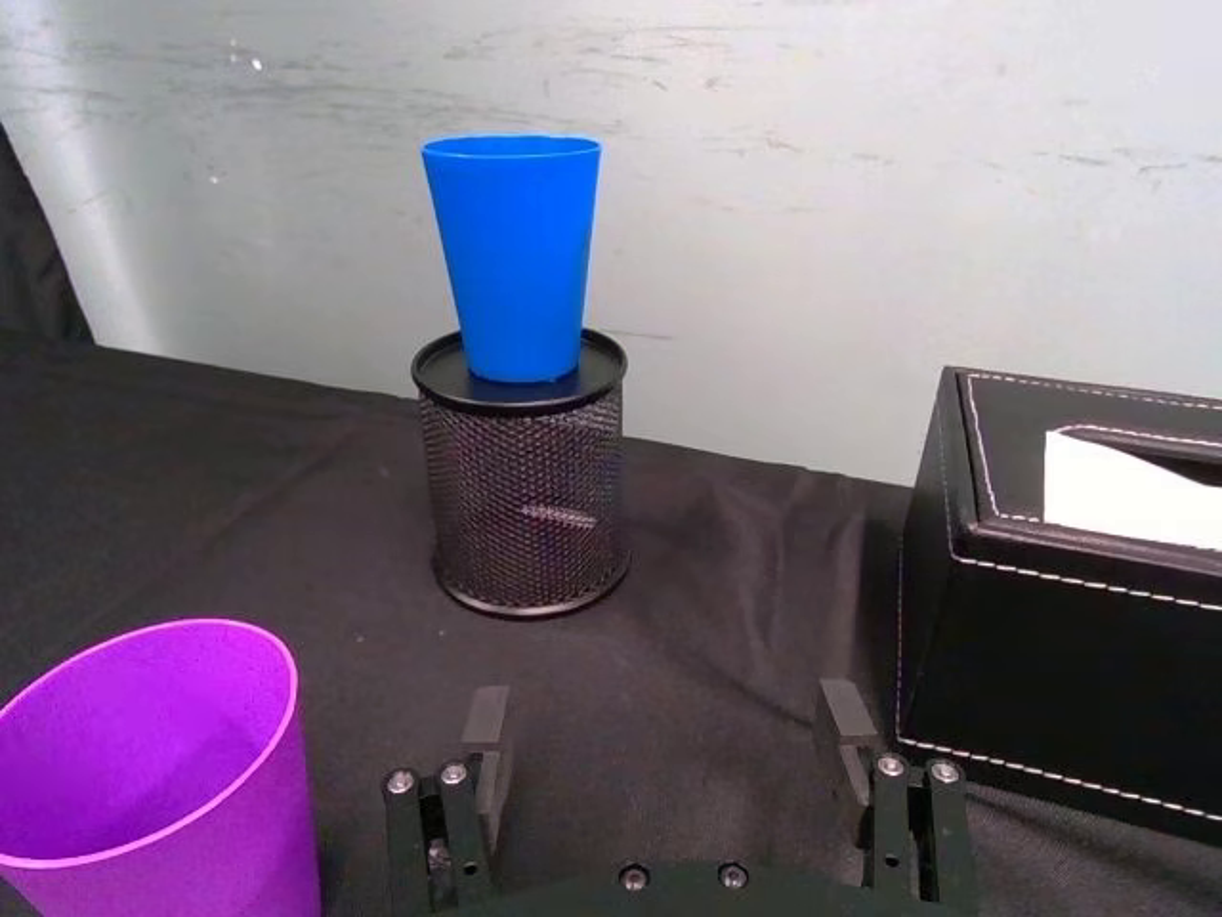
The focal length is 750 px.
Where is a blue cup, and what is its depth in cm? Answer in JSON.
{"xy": [510, 195], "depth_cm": 24.2}
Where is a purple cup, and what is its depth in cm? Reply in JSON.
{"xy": [155, 784], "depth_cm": 19.1}
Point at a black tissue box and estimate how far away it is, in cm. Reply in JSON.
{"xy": [1062, 648], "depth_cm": 20.7}
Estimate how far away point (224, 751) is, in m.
0.197
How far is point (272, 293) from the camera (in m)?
0.860
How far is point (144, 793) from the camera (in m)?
0.189
